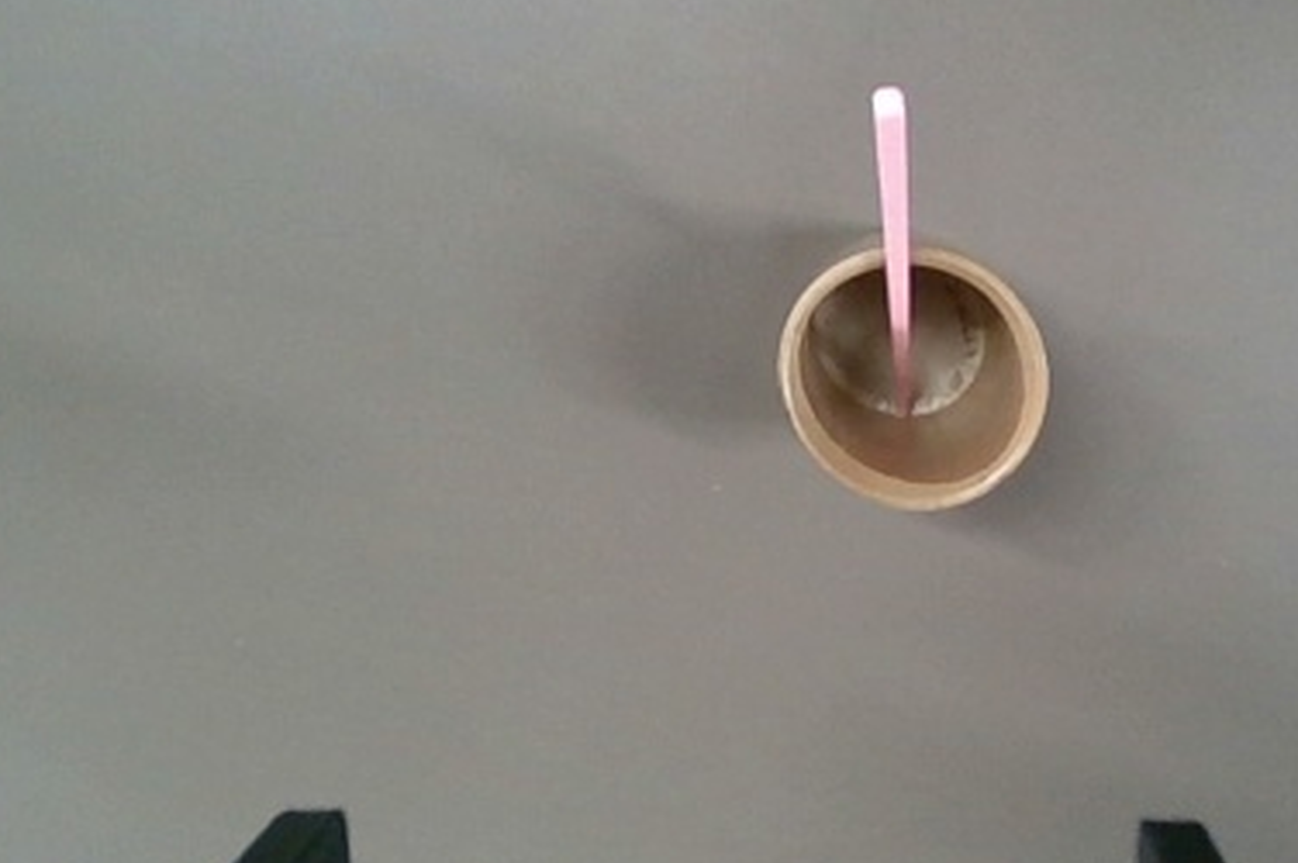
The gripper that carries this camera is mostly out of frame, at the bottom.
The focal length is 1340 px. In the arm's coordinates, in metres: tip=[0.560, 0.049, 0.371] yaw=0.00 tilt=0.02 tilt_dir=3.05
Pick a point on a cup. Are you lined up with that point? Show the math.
Cup: at (968, 429)
Spot straight below the gripper: (819, 460)
Error right in the picture ≈ 0.051 m
Error up in the picture ≈ 0.000 m
Picture right, in the arm's axes = (cos(yaw), sin(yaw)) = (cos(0.00), sin(0.00)) = (1.000, 0.000)
Picture up, in the arm's axes = (-sin(yaw), cos(yaw)) = (0.000, 1.000)
Move = error right × picture right + error up × picture up = 0.051 × (1.000, 0.000) + 0.000 × (0.000, 1.000) = (0.051, 0.000) m
Goal = tip + move = (0.560, 0.049) + (0.051, 0.000) = (0.611, 0.049) m
Length of the move = √(0.051² + 0.000²) = 0.051 m
Lined up (within 0.02 m)? 0.051 ≥ 0.02, so no
